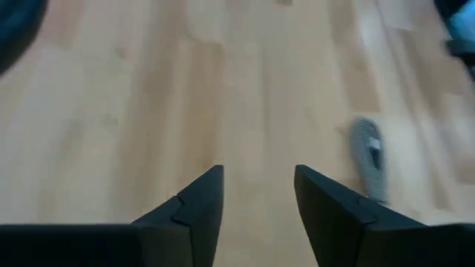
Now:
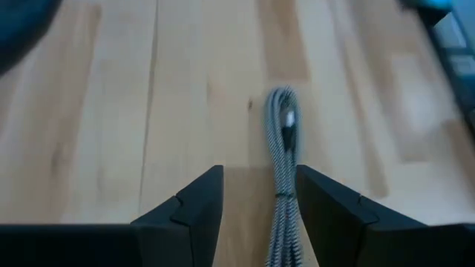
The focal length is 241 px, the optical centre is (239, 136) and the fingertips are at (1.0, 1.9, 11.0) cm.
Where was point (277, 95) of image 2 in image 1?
[363, 123]
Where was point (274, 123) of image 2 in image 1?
[364, 145]
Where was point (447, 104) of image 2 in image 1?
out of view
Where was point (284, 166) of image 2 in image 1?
[376, 180]
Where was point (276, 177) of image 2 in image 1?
[367, 189]
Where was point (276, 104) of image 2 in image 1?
[364, 130]
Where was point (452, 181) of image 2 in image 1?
out of view
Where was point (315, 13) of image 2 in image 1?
[380, 57]
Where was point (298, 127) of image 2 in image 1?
[383, 150]
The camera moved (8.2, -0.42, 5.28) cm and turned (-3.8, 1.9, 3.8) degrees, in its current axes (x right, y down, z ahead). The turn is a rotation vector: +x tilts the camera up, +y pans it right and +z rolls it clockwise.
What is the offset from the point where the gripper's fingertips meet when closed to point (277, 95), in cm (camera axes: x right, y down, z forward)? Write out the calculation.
In image 1: (363, 123)
Lens distortion: small
Corrected for the turn = (363, 123) rotated by (3.8, -1.9, -3.8) degrees = (352, 99)
Shift in x = 352 - 277 = 75 px
Pixels from centre = 352 - 239 = 113 px
Depth = (focal length · move right - pixels from centre · move ahead) / shift = (241 · 8.2 - 113 · 5.28) / 75 = (1976.2 - 596.64) / 75 = 1379.56 / 75 = 18.4 cm
Right of the camera = (x - centre x) · depth / focal length = (277 - 239) · 18.4 / 241 = 2.9 cm
Down from the camera = (y - centre y) · depth / focal length = (95 - 136) · 18.4 / 241 = -3.1 cm
Offset = (right, down, depth) - fingertips = (2.9, -3.1, 18.4) - (1.0, 1.9, 11.0) = (1.9, -5.0, 7.4) cm
Between the fingers? no
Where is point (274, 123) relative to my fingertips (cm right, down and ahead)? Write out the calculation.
In image 1: (364, 145)
Lens distortion: small
Corrected for the turn = (364, 145) rotated by (3.8, -1.9, -3.8) degrees = (354, 121)
Shift in x = 354 - 274 = 80 px
Pixels from centre = 354 - 239 = 115 px
Depth = (focal length · move right - pixels from centre · move ahead) / shift = (241 · 8.2 - 115 · 5.28) / 80 = (1976.2 - 607.2) / 80 = 1369 / 80 = 17.1 cm
Right of the camera = (x - centre x) · depth / focal length = (274 - 239) · 17.1 / 241 = 2.5 cm
Down from the camera = (y - centre y) · depth / focal length = (123 - 136) · 17.1 / 241 = -0.9 cm
Offset = (right, down, depth) - fingertips = (2.5, -0.9, 17.1) - (1.0, 1.9, 11.0) = (1.5, -2.8, 6.1) cm
Between the fingers? no
